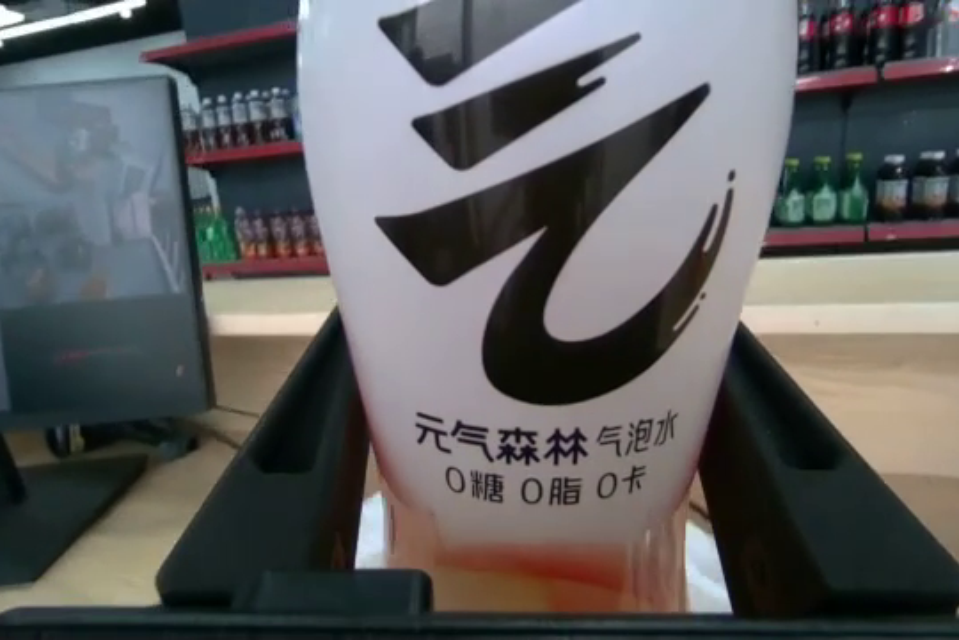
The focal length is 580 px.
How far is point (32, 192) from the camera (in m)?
0.487
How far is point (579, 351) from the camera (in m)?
0.070
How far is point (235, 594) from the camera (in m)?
0.063
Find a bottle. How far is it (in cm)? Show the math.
Position in the image: (890, 201)
Edge pixels: (890, 221), (894, 156)
Apparent size = √((894 - 890)² + (221 - 156)²) = 65 px
Physical size ≈ 18.3 cm
Distance from the camera = focal length · physical size / apparent size = 580 · 18.3 / 65 = 163.3 cm
